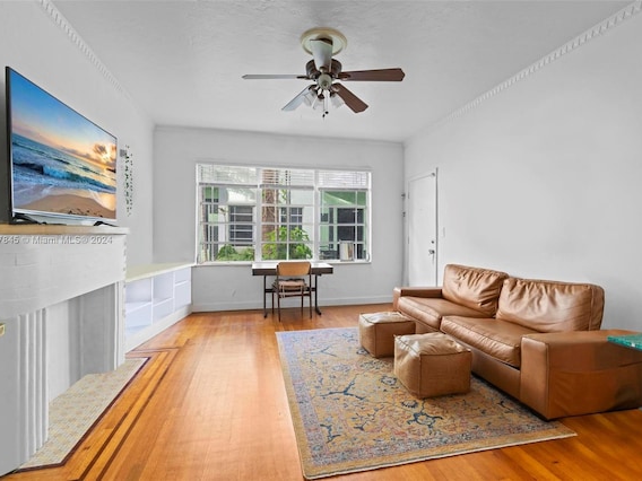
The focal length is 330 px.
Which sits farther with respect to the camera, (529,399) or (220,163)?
(220,163)

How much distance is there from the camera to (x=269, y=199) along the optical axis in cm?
553

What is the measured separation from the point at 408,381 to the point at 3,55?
129 inches

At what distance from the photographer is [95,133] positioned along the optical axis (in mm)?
2772

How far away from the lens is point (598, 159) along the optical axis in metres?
2.58

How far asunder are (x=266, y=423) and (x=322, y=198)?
4124 millimetres

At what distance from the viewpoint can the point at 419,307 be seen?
11.5 ft

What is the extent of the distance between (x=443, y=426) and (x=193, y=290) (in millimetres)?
4167

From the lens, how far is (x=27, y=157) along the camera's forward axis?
1964mm

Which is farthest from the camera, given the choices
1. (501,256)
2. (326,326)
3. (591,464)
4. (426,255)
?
(426,255)

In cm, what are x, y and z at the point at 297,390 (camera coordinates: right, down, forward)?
(-17, 114, 254)

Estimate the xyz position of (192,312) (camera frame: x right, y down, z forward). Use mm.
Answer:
(-1946, 1092, 5123)

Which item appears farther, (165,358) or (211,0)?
(165,358)

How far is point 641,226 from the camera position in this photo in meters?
2.28

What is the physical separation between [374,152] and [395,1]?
3.57m

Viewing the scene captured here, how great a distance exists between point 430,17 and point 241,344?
11.3ft

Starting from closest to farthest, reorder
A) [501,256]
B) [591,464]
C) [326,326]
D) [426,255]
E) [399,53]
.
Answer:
[591,464], [399,53], [501,256], [326,326], [426,255]

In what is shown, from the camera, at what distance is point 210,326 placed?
14.2 ft

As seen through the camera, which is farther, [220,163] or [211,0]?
[220,163]

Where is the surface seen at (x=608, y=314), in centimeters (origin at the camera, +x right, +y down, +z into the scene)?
(223, 57, 253)

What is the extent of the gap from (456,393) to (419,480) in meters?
0.96

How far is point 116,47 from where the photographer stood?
2.93 metres

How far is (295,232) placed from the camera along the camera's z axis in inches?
223
